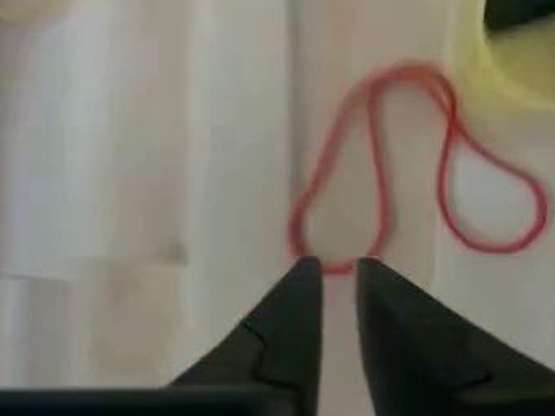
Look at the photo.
> Fingertips to the yellow bin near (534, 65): how far? Report lengths in cm. A rough figure will do. Answer in a sentence.
The gap between the jaw tips and the yellow bin is about 11 cm.
